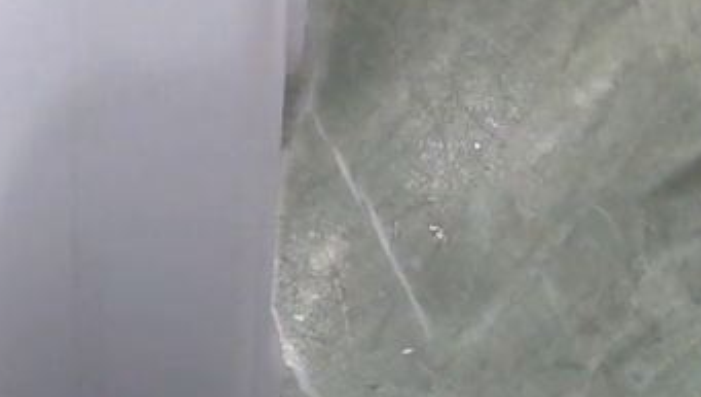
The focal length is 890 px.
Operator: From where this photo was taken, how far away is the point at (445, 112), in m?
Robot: approximately 0.183m
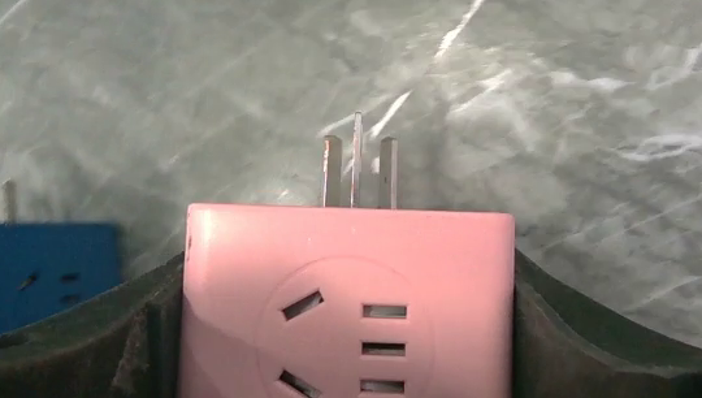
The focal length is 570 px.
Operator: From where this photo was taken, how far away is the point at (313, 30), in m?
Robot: approximately 0.171m
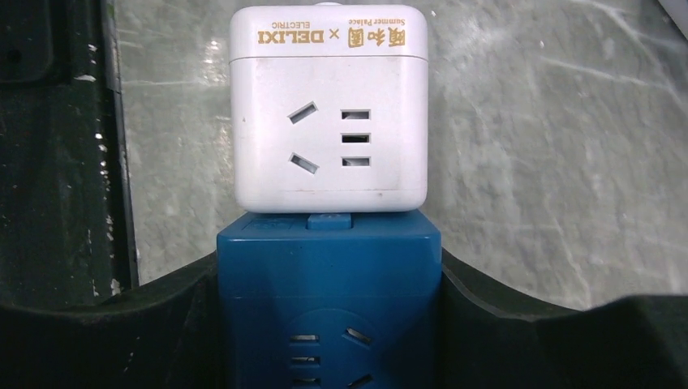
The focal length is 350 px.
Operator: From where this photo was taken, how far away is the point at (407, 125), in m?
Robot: approximately 0.095m
